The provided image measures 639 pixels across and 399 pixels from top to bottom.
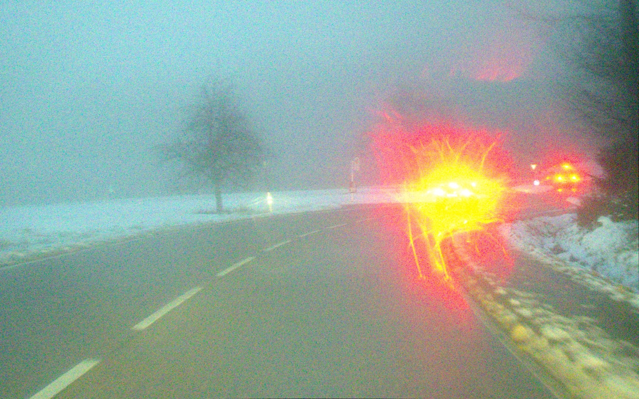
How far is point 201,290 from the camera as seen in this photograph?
14670mm

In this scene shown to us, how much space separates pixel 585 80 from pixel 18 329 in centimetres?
3354

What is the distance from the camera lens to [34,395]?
25.2ft

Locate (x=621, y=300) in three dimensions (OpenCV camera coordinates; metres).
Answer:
(3.70, 1.27, 13.91)

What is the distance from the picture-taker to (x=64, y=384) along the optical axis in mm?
8100

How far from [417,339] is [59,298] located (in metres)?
4.94

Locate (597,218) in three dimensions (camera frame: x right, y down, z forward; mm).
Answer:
(7914, 653, 32266)

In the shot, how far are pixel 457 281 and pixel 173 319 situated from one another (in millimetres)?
6379

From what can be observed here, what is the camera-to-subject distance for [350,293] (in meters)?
15.2

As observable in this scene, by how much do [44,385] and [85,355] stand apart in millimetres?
1308

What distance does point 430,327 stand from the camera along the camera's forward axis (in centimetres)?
1203

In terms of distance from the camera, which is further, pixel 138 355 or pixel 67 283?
pixel 67 283

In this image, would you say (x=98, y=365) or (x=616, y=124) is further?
(x=616, y=124)

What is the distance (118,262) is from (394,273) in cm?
455

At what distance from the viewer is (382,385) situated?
8.54 m

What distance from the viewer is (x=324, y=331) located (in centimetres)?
1123

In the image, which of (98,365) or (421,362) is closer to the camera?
(98,365)

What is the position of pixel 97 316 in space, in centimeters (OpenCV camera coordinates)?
(-229, 126, 1188)

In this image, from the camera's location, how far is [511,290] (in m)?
15.0

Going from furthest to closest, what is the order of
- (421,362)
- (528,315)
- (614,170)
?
(614,170) → (528,315) → (421,362)

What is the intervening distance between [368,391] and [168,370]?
5.35 feet

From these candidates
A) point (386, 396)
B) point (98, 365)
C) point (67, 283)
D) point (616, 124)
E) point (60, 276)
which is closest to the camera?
point (386, 396)

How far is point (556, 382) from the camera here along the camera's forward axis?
350 inches
